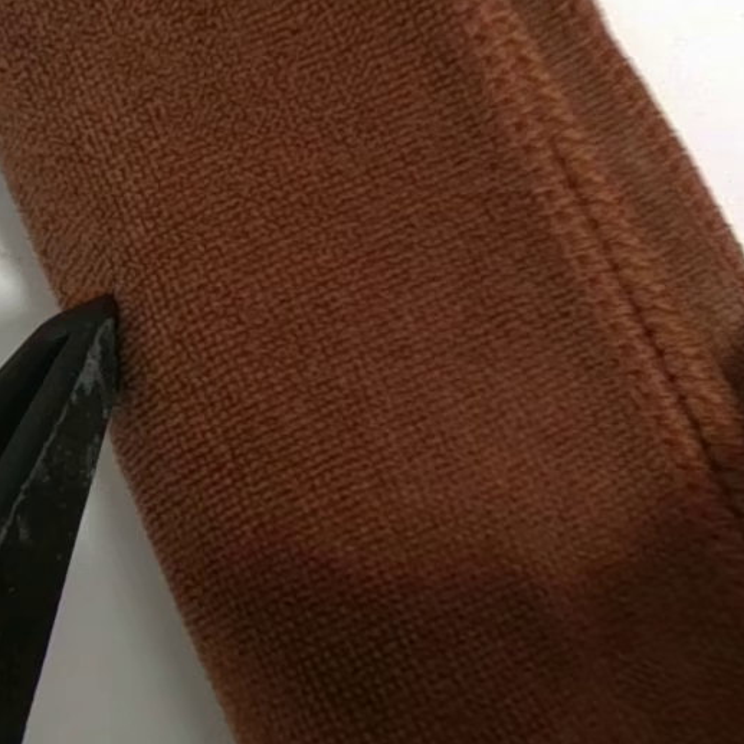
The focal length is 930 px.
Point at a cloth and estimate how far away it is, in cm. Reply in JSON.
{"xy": [390, 256], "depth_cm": 12.0}
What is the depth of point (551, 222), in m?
0.125
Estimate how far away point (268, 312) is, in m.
0.119
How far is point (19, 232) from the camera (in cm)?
15.6
